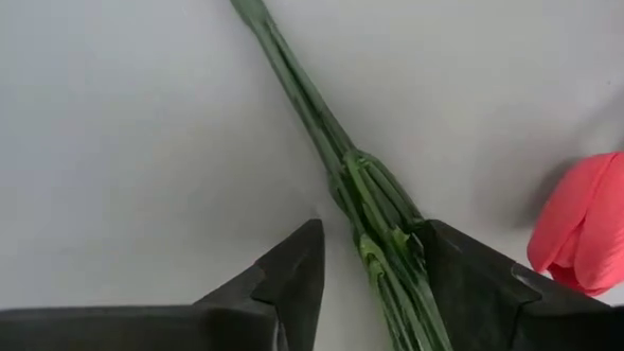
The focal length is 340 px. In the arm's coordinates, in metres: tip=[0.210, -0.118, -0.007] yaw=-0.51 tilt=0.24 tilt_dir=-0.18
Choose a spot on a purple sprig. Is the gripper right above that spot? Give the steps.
Purple sprig: at (376, 222)
Spot straight below the gripper: (374, 237)
Error right in the picture ≈ 0.000 m
Error up in the picture ≈ 0.007 m
Picture right, in the arm's axes = (cos(yaw), sin(yaw)) = (cos(-0.51), sin(-0.51)) = (0.873, -0.488)
Picture up, in the arm's axes = (-sin(yaw), cos(yaw)) = (0.488, 0.873)
Move = error right × picture right + error up × picture up = 0.000 × (0.873, -0.488) + 0.007 × (0.488, 0.873) = (0.003, 0.006) m
New position = tip + move = (0.210, -0.118) + (0.003, 0.006) = (0.213, -0.112) m
Length of the move = √(0.003² + 0.006²) = 0.007 m
Lined up (within 0.02 m)? 0.007 < 0.02, so yes
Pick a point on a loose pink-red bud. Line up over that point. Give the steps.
Loose pink-red bud: at (599, 222)
Spot straight below the gripper: (374, 237)
Error right in the picture ≈ 0.062 m
Error up in the picture ≈ 0.007 m
Picture right, in the arm's axes = (cos(yaw), sin(yaw)) = (cos(-0.51), sin(-0.51)) = (0.873, -0.488)
Picture up, in the arm's axes = (-sin(yaw), cos(yaw)) = (0.488, 0.873)
Move = error right × picture right + error up × picture up = 0.062 × (0.873, -0.488) + 0.007 × (0.488, 0.873) = (0.058, -0.024) m
New position = tip + move = (0.210, -0.118) + (0.058, -0.024) = (0.268, -0.142) m
Length of the move = √(0.058² + (-0.024)²) = 0.063 m
Lined up to begin with (within 0.02 m)? 0.063 ≥ 0.02, so no
